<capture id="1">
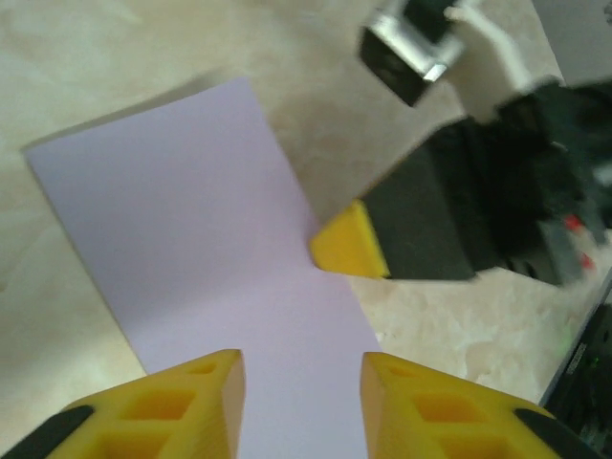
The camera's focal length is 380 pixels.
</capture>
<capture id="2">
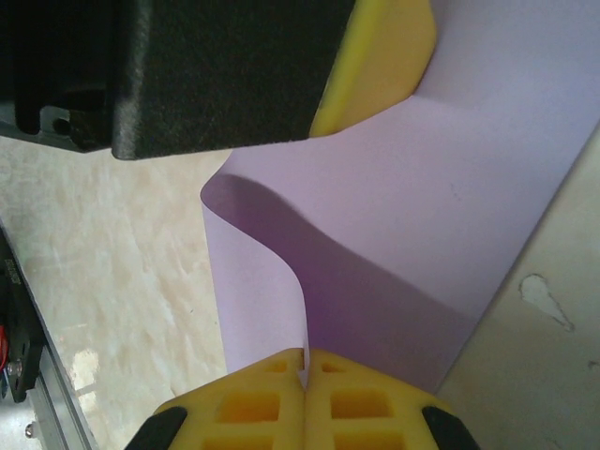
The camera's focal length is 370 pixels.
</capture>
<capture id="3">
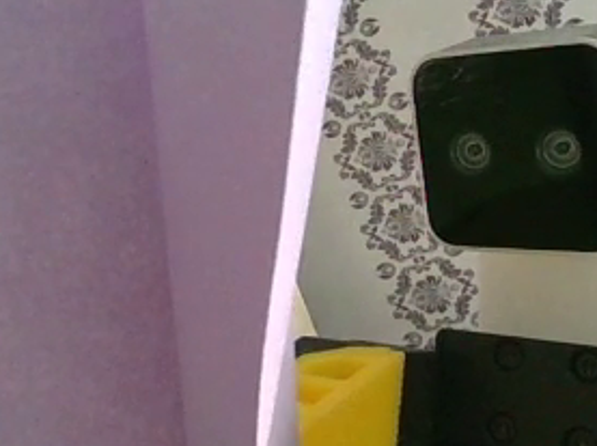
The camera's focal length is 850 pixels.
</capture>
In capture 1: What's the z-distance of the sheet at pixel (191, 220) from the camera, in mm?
181 mm
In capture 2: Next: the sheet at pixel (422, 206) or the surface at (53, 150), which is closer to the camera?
the sheet at pixel (422, 206)
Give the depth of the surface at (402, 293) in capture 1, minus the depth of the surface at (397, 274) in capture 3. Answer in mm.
-425 mm
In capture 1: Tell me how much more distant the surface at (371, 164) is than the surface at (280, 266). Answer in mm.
49 mm
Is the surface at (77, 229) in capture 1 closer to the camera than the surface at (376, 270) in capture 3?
yep
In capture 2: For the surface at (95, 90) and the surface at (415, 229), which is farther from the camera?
the surface at (415, 229)
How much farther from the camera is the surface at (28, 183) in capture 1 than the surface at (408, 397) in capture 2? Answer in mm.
81 mm
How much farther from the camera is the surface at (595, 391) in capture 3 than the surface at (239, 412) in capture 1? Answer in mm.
74 mm
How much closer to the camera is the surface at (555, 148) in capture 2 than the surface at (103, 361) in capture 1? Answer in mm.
79 mm
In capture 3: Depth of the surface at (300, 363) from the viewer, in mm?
167 mm
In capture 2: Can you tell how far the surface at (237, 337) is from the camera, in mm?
131 mm
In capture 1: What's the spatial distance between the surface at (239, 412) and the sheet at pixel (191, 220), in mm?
109 mm
